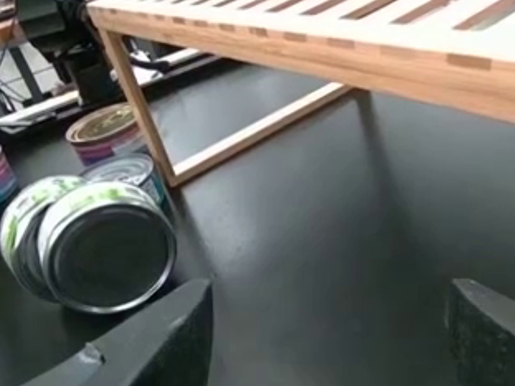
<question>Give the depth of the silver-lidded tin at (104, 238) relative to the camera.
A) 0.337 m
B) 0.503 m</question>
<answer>A</answer>
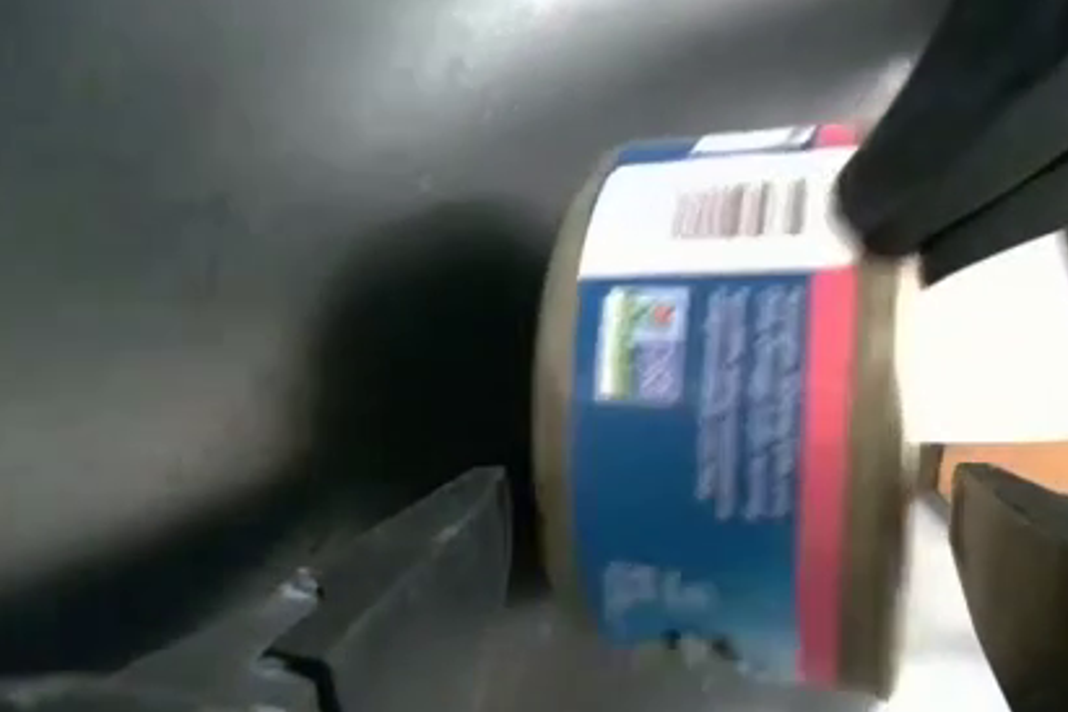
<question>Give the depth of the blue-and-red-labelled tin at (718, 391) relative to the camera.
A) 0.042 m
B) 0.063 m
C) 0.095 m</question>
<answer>C</answer>
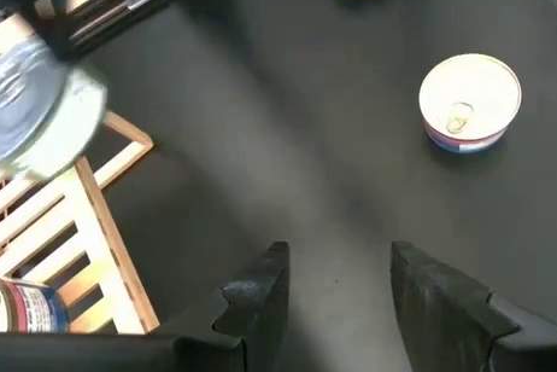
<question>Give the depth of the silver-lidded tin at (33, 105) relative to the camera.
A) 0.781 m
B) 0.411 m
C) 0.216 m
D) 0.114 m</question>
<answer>C</answer>
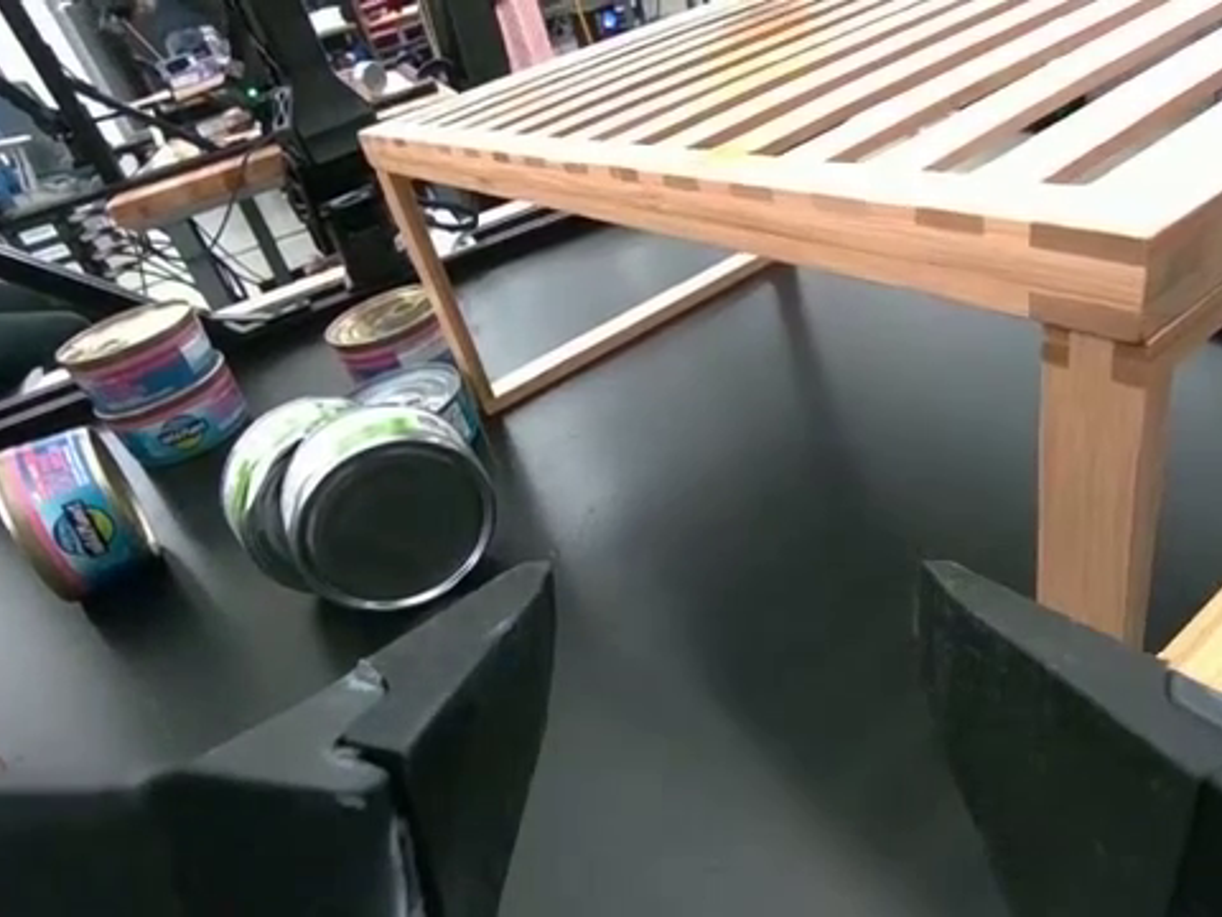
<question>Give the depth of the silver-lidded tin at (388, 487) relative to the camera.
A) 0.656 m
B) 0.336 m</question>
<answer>B</answer>
